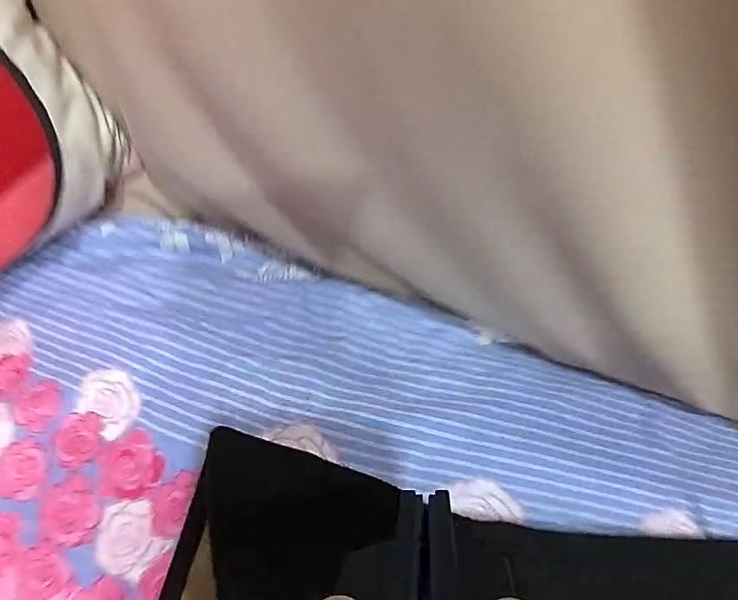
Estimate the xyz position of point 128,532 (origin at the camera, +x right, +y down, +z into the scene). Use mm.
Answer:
(-110, 99, 205)

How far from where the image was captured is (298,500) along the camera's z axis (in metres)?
0.21

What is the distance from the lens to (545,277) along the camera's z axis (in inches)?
9.50

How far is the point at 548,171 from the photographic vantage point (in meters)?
0.19

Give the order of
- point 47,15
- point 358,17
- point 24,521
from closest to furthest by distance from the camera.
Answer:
point 358,17 → point 24,521 → point 47,15

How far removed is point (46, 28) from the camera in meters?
0.23

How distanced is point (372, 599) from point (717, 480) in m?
0.27

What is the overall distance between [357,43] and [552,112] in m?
0.07

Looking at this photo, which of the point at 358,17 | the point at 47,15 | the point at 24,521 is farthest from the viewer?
the point at 47,15

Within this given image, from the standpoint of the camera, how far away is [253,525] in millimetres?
205

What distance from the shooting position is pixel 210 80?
22.8cm

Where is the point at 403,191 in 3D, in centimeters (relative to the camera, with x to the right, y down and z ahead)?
(1.5, -4.9, 23.6)

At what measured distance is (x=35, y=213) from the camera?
261 mm

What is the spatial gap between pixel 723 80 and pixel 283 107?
0.571ft

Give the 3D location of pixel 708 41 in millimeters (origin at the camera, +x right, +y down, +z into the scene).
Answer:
(100, -84, 127)

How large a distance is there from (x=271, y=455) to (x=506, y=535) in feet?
0.37

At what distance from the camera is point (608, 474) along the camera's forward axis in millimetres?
249

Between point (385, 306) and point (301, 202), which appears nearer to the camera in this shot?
point (301, 202)

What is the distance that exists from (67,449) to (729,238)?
1.028ft

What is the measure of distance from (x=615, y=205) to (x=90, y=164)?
0.28 metres

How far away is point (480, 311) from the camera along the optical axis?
28.9cm

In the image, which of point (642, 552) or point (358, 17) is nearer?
point (358, 17)
